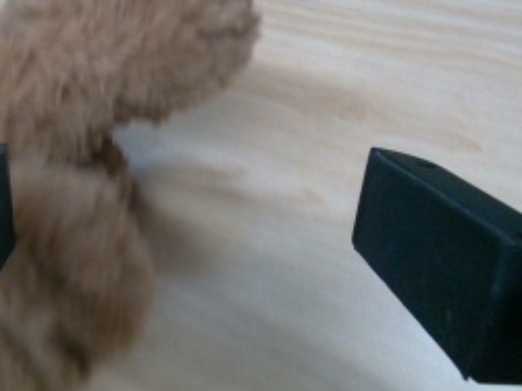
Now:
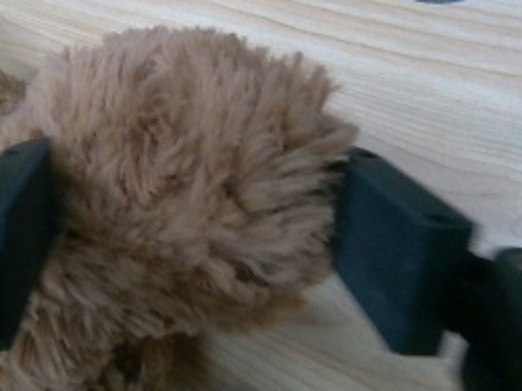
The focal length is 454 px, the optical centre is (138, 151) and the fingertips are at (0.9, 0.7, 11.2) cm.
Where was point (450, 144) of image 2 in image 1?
[305, 73]
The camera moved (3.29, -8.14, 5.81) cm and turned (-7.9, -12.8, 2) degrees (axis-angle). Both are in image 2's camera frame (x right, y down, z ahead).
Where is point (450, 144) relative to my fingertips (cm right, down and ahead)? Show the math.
Same point in image 1: (305, 73)
Lens distortion: small
Without the rotation = (305, 73) rotated by (7.9, 12.8, -2) degrees = (438, -16)
Shift in y = -16 - 144 = -160 px
Pixels from centre = -16 - 151 = -167 px
Depth = (focal length * move down - pixels from centre * move ahead) / shift = (454 * (-8.14) - (-167) * 5.81) / (-160) = (-3695.56 - (-970.27)) / (-160) = -2725.29 / (-160) = 17.0 cm
Right of the camera ~ 11.8 cm
Down from the camera ~ -0.3 cm
Offset = (right, down, depth) - fingertips = (11.8, -0.3, 17.0) - (0.9, 0.7, 11.2) = (10.9, -1.0, 5.8) cm
Between the fingers? no
